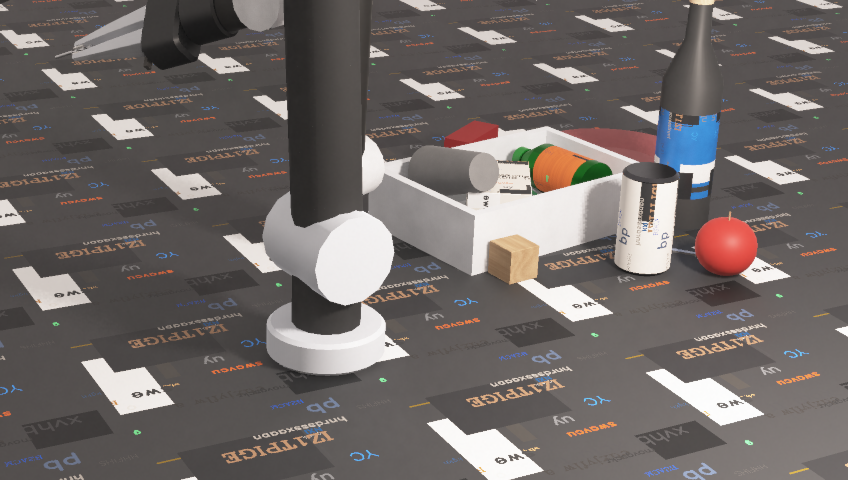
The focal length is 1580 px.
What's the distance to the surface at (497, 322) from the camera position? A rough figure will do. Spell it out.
one hundred seventy-three centimetres
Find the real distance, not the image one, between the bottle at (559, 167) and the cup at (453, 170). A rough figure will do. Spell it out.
sixteen centimetres
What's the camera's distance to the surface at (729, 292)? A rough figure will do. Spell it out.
one hundred eighty-three centimetres
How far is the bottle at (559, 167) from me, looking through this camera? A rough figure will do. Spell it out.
one hundred ninety-nine centimetres
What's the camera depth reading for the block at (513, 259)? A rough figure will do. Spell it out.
one hundred eighty-one centimetres
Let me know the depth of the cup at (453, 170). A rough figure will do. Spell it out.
one hundred ninety centimetres
